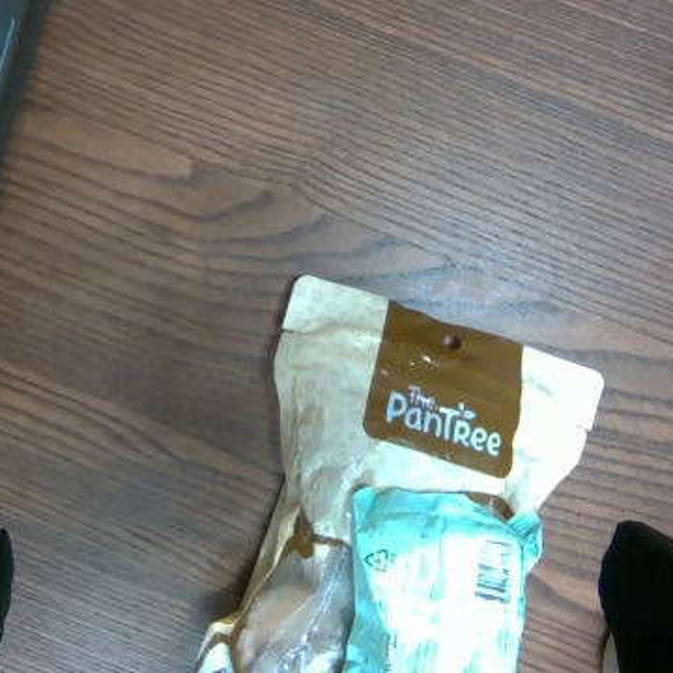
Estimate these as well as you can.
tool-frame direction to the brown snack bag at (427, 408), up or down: Down
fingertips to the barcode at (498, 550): 17.2 centimeters
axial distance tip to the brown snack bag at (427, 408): 14.9 centimeters
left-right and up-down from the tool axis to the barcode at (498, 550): Right by 8.1 centimeters, down by 10.8 centimeters
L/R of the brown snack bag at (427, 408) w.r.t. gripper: Right
